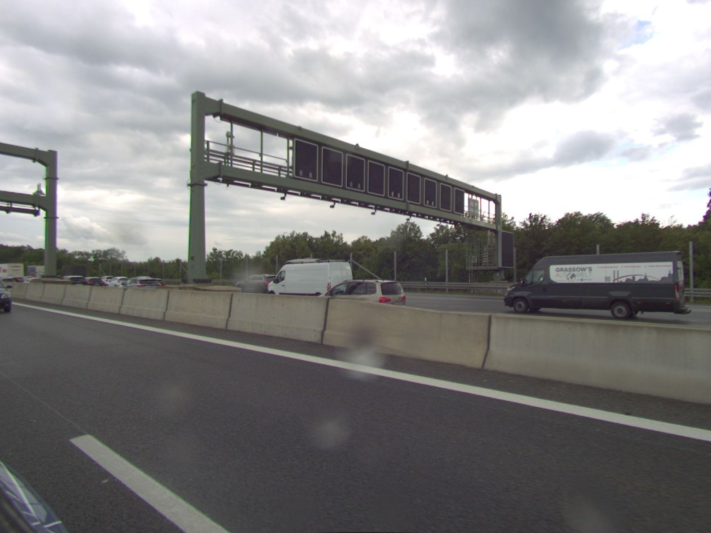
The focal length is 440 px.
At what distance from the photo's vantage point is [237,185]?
67.4 feet

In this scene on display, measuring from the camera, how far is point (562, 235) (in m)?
62.8

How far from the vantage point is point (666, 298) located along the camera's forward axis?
53.6 ft

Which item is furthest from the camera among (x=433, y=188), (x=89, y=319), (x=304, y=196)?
(x=433, y=188)

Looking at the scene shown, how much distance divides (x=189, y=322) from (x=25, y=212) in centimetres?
2595

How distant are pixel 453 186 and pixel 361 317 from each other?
25441 mm

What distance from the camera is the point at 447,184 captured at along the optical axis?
102ft

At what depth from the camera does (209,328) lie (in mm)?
11772

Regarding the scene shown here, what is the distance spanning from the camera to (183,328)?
12.1 m

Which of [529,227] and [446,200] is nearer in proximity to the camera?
[446,200]

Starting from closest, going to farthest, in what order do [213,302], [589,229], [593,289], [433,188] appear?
[213,302] → [593,289] → [433,188] → [589,229]

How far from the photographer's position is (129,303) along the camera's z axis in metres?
15.4

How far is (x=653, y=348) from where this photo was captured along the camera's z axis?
5162 mm

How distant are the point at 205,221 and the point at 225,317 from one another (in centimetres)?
728

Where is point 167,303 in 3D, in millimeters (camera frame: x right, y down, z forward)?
(-5656, 1075, 13569)

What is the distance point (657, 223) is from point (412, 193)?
5188 cm

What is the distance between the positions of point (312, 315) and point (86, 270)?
81.0 metres

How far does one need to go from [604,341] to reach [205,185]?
15.5 meters

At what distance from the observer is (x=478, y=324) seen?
674 centimetres

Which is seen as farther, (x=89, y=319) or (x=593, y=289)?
(x=593, y=289)

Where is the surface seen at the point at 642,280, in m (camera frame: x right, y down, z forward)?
(11.15, 0.55, 16.91)

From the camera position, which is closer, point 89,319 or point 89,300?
point 89,319

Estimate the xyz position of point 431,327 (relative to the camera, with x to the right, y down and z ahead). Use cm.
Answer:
(125, 98, 729)
